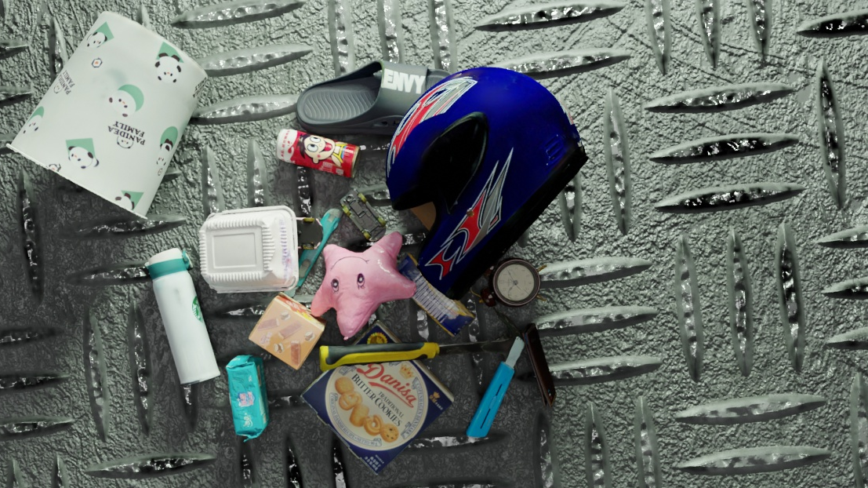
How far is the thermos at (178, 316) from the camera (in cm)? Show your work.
Edges: (165, 250), (201, 382)
Physical span across the line of sight ≈ 22.8 cm
Span in pixels = √((201 − 165)² + (382 − 250)²) = 137 px
Focal length ≈ 720 px
Distance from the camera = focal length × physical span ÷ span in pixels = 720 × 22.8 ÷ 137 = 119.8 cm
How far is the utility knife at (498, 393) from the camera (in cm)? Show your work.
Edges: (523, 340), (473, 438)
Physical span across the line of sight ≈ 17.5 cm
Span in pixels = √((523 − 473)² + (438 − 340)²) = 110 px
Distance from the camera = focal length × physical span ÷ span in pixels = 720 × 17.5 ÷ 110 = 114.5 cm
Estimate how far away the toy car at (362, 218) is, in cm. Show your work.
Edges: (346, 194), (382, 237)
Physical span across the line of sight ≈ 9.2 cm
Span in pixels = √((382 − 346)² + (237 − 194)²) = 56 px
Distance from the camera = focal length × physical span ÷ span in pixels = 720 × 9.2 ÷ 56 = 118.3 cm
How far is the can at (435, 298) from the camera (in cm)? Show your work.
Edges: (399, 257), (468, 324)
Physical span across the line of sight ≈ 15.5 cm
Span in pixels = √((468 − 399)² + (324 − 257)²) = 96 px
Distance from the camera = focal length × physical span ÷ span in pixels = 720 × 15.5 ÷ 96 = 116.2 cm
